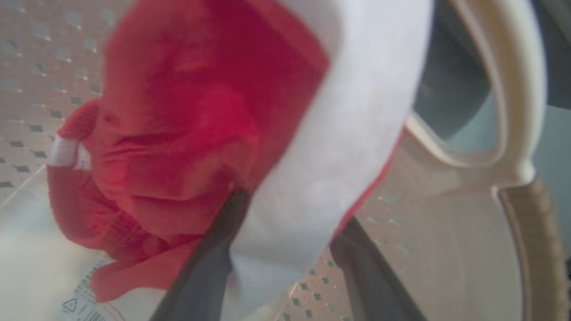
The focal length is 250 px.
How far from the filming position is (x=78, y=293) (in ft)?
0.547

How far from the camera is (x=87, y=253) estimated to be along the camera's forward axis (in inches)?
6.71

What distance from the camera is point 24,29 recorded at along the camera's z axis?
174mm

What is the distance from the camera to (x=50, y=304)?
0.160 m

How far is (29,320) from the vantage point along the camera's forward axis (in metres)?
0.154

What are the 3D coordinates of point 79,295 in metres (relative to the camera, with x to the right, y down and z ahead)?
(-0.145, 0.095, 0.167)

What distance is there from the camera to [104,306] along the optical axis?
0.564ft

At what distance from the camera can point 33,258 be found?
0.157 metres

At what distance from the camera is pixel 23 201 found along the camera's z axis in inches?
5.85

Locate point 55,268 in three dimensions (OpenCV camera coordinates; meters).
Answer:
(-0.158, 0.074, 0.162)

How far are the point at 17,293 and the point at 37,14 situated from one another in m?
0.201

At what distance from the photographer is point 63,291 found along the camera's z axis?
0.536 feet

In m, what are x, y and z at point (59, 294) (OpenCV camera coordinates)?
(-0.156, 0.093, 0.163)
